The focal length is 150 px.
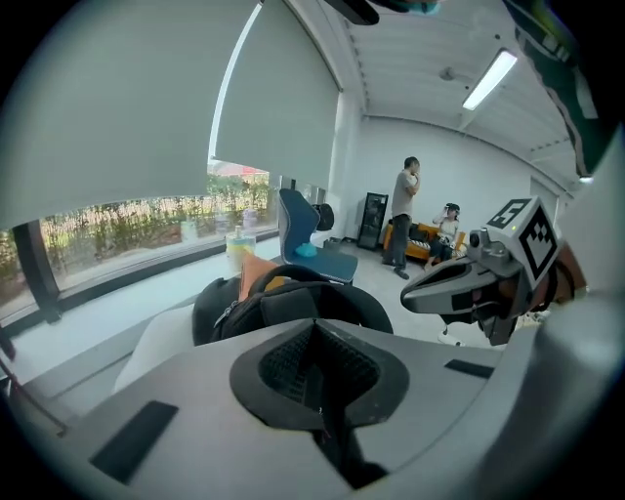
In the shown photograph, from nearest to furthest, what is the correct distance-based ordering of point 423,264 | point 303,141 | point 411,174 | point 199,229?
point 199,229 < point 303,141 < point 411,174 < point 423,264

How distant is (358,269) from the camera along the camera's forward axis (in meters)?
1.921

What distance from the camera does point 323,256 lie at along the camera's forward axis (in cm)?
95.9

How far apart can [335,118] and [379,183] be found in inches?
60.37

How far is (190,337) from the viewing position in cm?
32.7

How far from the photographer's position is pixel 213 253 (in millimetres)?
825

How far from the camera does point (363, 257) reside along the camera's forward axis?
2.341m

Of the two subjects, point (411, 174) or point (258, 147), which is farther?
point (411, 174)

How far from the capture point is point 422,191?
7.987ft

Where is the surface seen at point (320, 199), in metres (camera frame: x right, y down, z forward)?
(0.126, -0.742, 2.208)

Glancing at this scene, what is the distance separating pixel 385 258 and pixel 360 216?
1.219m

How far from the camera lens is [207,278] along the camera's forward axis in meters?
0.599

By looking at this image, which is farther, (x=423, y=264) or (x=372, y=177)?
(x=372, y=177)

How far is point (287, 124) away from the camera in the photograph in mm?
964

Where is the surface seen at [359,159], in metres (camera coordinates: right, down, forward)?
(0.987, -1.842, 2.734)

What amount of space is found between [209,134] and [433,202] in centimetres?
347.7

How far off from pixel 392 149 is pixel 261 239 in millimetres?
3052
